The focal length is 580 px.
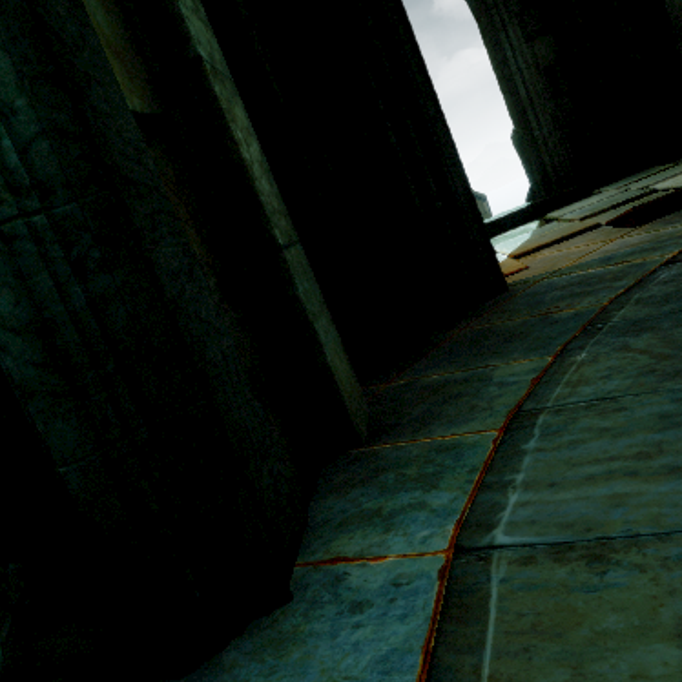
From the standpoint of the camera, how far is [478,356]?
125 inches

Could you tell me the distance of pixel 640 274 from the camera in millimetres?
3520

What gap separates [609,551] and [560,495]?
29 centimetres

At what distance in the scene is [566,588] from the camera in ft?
4.22

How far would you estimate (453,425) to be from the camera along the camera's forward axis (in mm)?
2378

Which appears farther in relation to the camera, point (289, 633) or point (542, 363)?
point (542, 363)

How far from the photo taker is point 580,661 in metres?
1.09

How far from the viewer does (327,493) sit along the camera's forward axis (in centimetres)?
219

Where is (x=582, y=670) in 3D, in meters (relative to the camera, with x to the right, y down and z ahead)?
(0.41, 0.58, 1.07)

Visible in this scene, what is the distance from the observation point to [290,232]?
271cm

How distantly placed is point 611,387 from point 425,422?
706mm

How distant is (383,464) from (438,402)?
56 cm

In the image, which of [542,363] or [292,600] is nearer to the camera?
[292,600]

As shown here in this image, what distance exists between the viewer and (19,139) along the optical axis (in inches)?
51.7

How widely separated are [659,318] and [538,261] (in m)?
2.61

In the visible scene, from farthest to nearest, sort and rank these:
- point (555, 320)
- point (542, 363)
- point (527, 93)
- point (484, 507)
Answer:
1. point (527, 93)
2. point (555, 320)
3. point (542, 363)
4. point (484, 507)

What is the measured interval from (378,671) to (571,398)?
4.35 feet

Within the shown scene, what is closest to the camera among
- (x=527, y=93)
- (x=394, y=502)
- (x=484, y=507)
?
(x=484, y=507)

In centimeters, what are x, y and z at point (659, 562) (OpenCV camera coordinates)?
(63, 45, 127)

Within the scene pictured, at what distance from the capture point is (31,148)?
1.33 m

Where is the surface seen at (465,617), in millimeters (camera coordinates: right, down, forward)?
(261, 598, 1299)

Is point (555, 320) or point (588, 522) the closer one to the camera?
point (588, 522)

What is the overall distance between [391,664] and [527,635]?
281mm
